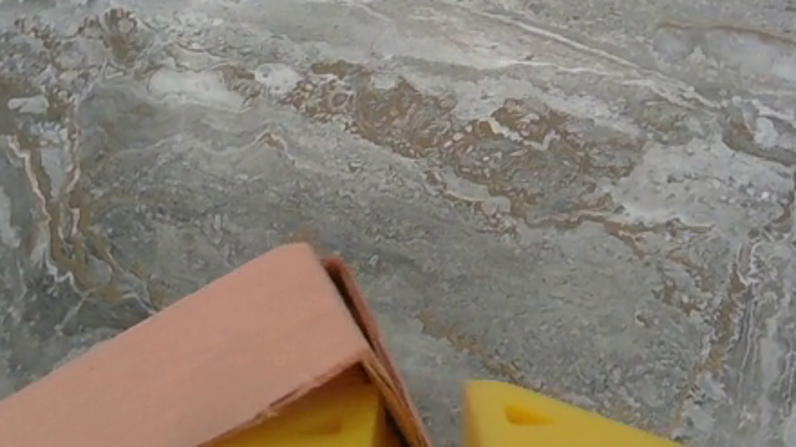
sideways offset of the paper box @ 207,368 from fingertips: left 0.03 meters
